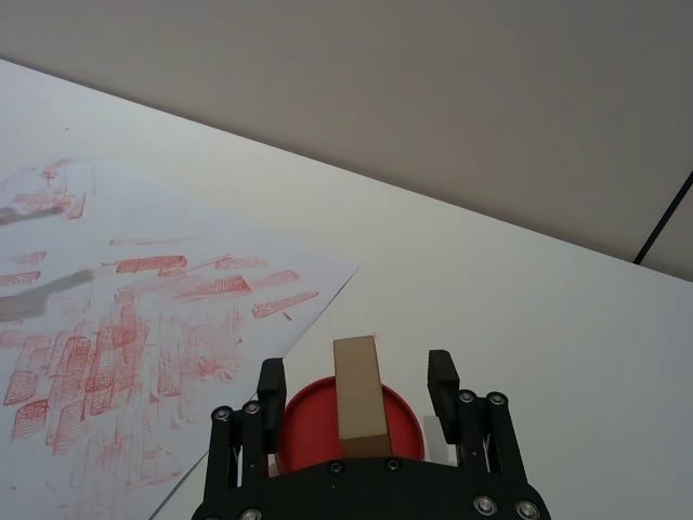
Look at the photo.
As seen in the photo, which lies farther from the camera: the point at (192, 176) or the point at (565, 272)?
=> The point at (192, 176)
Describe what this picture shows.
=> A black two-fingered gripper is over a white table, with a tan rectangular block and a round red object between its fingers and a sheet of paper covered in red marks to the left.
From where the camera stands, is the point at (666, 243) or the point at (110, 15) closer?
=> The point at (666, 243)
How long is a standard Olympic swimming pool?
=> 50 metres
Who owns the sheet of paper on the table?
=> Can't tell from the photo.
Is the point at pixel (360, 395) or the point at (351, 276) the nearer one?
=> The point at pixel (360, 395)
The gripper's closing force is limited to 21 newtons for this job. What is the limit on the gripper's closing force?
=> 21 newtons
